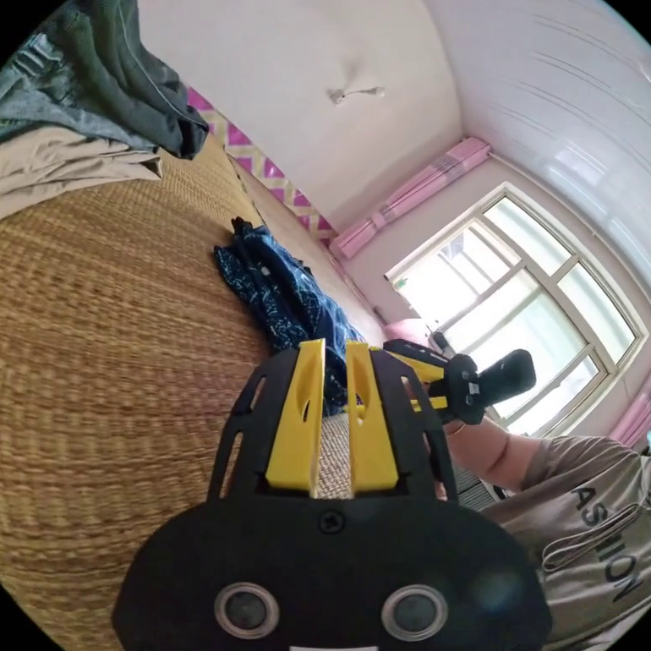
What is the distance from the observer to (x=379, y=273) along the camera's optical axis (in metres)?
2.303

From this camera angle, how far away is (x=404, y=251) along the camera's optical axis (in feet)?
7.288

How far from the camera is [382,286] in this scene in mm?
2257

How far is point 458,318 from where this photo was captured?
1838 millimetres

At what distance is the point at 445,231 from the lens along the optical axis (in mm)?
2077

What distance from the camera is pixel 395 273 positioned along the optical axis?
7.246 feet

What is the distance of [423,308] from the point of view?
6.812ft

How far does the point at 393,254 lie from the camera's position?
7.458ft

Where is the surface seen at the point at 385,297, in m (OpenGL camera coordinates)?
(0.564, 0.274, -2.221)

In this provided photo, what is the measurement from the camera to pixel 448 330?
6.156ft
